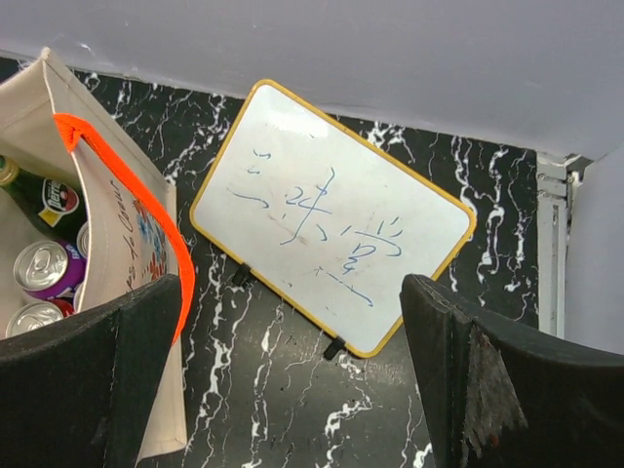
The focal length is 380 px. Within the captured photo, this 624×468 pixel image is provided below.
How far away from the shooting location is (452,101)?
21.92 inches

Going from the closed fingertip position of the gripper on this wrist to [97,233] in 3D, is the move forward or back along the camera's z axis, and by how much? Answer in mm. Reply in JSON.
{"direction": "forward", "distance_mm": 118}

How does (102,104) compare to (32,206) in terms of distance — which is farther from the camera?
(102,104)

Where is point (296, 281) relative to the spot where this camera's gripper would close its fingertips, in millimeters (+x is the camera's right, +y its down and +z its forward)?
(-11, 37, 320)

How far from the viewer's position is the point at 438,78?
0.525 meters

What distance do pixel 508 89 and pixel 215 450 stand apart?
590 millimetres

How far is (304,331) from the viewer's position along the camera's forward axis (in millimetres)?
489

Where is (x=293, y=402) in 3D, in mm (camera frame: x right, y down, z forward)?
(-23, 198, 459)

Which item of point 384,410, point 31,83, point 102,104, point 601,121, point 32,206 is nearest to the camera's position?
point 31,83

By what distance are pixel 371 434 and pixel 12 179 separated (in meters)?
0.467

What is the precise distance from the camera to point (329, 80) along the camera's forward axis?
56.4 cm

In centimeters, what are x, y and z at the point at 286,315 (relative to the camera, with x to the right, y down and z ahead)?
(-3.4, 10.1, 49.6)

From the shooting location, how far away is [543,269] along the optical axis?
0.532m

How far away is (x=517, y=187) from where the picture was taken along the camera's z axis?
1.874ft

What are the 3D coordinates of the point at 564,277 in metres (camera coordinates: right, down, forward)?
(0.357, 0.057, 0.540)

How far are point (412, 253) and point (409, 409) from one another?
0.634 ft

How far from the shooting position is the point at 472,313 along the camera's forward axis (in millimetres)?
101

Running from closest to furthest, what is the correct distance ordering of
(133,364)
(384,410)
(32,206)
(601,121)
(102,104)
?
(133,364)
(32,206)
(384,410)
(601,121)
(102,104)

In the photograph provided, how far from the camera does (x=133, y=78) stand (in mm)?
627

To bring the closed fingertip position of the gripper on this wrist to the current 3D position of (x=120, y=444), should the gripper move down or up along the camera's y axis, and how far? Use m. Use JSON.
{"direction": "down", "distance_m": 0.037}

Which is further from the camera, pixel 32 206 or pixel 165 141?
pixel 165 141

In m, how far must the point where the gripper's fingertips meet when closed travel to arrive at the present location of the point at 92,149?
0.244

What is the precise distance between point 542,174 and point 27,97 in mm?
660

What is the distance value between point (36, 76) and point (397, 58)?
1.333 feet

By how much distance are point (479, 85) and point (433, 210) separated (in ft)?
0.774

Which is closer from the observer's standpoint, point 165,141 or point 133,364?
point 133,364

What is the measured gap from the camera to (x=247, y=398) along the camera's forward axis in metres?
0.459
